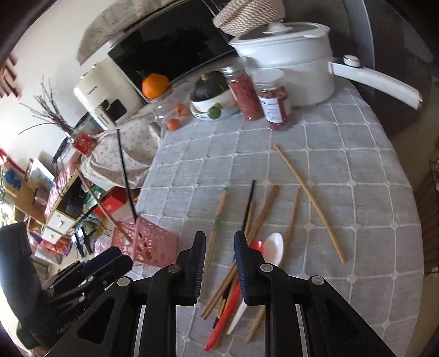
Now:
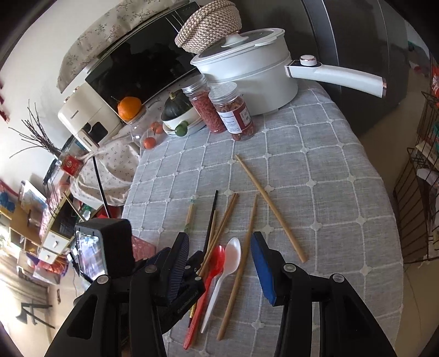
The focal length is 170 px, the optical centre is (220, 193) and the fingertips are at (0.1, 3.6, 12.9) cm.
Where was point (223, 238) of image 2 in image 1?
[261, 232]
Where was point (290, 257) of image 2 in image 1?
[330, 257]
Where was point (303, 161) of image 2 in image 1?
[344, 160]
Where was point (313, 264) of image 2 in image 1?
[352, 265]
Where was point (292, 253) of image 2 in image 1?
[332, 252]
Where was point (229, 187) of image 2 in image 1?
[268, 178]
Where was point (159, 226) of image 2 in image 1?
[183, 214]
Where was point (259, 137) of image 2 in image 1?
[298, 130]
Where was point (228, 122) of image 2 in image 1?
[269, 109]
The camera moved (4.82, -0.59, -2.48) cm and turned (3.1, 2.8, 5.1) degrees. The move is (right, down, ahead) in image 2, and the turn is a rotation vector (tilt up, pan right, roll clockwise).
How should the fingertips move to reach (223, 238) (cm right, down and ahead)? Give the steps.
In image 1: (261, 232)
Lens distortion: small
Without the rotation = (261, 232) rotated by (-3.1, -2.8, -5.1) degrees = (257, 238)
Parallax in x = 257 - 223 = 34 px
Pixels from centre = 257 - 220 = 37 px
Depth = (focal length × move right - pixels from centre × move ahead) / parallax = (170 × 4.82 - 37 × (-2.48)) / 34 = (819.4 - (-91.76)) / 34 = 911.16 / 34 = 26.8 cm
Right of the camera ≈ 0.5 cm
Down from the camera ≈ 7.3 cm
From the fingertips = (right, down, depth) - fingertips = (0.5, 7.3, 26.8) - (0.1, 3.6, 12.9) = (0.4, 3.7, 13.9) cm
Between the fingers? no
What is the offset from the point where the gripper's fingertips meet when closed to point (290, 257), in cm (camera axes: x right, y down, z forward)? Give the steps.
In image 1: (330, 257)
Lens distortion: too large to triangulate
Estimated depth ≈ 20.2 cm
Right of the camera ≈ 9.4 cm
Down from the camera ≈ 8.6 cm
From the fingertips = (right, down, depth) - fingertips = (9.4, 8.6, 20.2) - (0.1, 3.6, 12.9) = (9.3, 5.0, 7.3) cm
Between the fingers? no
